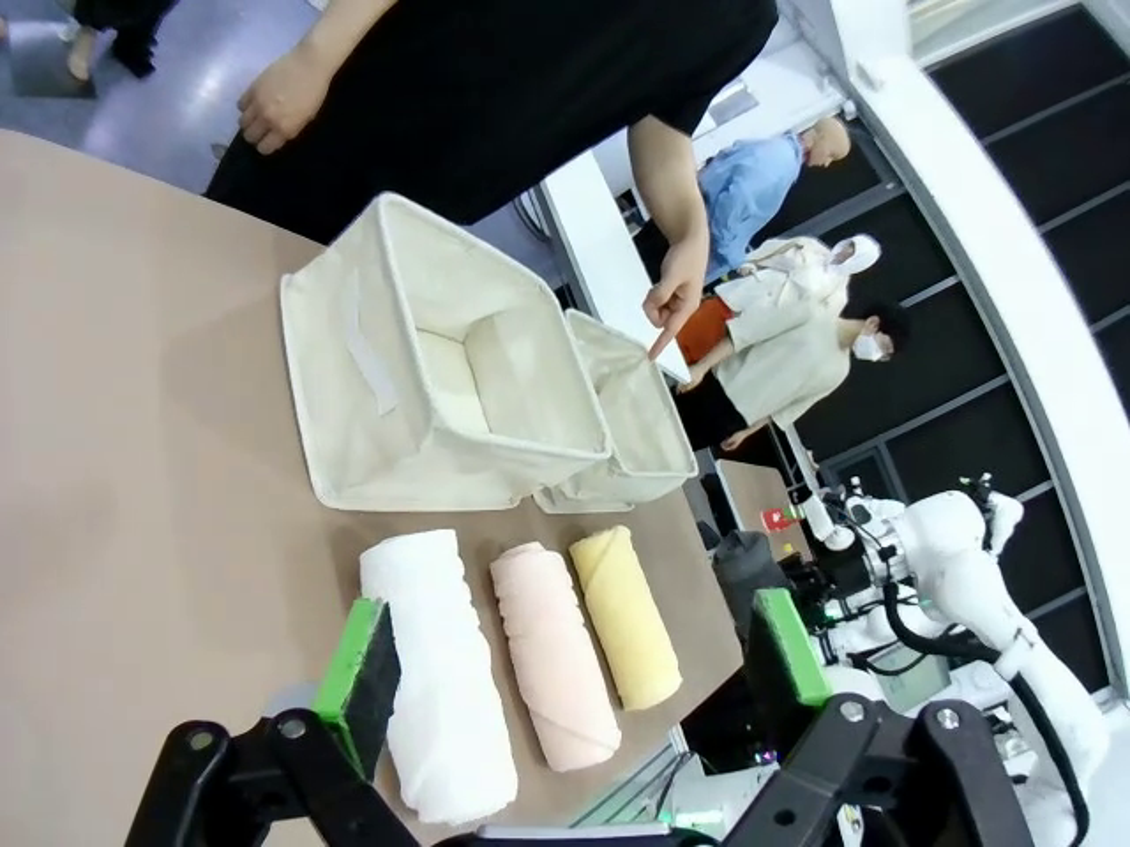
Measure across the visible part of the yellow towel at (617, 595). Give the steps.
Real size: about 20.7 cm
Edges: (595, 536), (657, 703)
Size in the image = sqrt((657 - 595)^2 + (703 - 536)^2) = 178 px
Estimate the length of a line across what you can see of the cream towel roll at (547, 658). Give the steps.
Real size: about 7.1 cm
Edges: (516, 669), (590, 644)
Size in the image = sqrt((590 - 516)^2 + (669 - 644)^2) = 78 px
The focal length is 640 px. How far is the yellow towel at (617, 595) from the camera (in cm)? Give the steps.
Depth = focal length * real size / size in the image = 640 * 20.7 / 178 = 74.4 cm
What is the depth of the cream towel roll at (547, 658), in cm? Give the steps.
Depth = focal length * real size / size in the image = 640 * 7.1 / 78 = 58.3 cm
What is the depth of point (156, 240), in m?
0.410
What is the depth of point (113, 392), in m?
0.341
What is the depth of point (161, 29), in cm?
152.9
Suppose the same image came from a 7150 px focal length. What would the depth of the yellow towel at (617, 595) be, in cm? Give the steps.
Depth = focal length * real size / size in the image = 7150 * 20.7 / 178 = 831.5 cm
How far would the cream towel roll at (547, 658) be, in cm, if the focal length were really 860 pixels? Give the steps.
Depth = focal length * real size / size in the image = 860 * 7.1 / 78 = 78.3 cm
